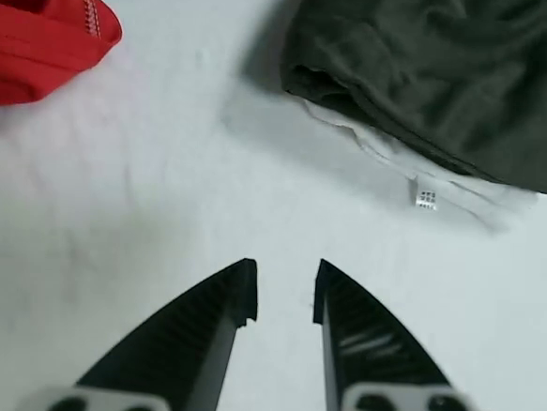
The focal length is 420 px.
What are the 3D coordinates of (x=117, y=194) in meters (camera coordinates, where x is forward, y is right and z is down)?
(0.197, -0.072, -0.005)

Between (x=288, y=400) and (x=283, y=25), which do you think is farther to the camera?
(x=283, y=25)

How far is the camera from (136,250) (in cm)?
19.2

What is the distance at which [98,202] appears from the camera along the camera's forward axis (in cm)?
19.3

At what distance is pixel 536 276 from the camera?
25.6 centimetres

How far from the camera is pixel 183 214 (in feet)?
0.666

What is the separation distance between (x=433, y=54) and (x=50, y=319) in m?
0.227

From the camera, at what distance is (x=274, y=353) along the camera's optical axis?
0.197 metres

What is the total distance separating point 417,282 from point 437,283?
0.012m

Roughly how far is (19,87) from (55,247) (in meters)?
0.070

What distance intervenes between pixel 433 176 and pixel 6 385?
0.228 m

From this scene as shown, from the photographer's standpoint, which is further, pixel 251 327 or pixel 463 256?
pixel 463 256

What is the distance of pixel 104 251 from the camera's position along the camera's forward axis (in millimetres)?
188

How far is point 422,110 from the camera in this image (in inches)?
8.43

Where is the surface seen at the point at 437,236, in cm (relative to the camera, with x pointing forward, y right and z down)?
(24.3, 9.3, 1.8)

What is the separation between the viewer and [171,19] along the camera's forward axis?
0.235 metres

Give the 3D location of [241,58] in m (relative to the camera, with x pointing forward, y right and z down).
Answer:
(0.241, -0.018, -0.083)

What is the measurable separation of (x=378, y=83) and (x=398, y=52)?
2.8 centimetres

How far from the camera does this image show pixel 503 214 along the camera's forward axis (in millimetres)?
256

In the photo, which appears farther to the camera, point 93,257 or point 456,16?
point 456,16

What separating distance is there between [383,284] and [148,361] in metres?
0.160
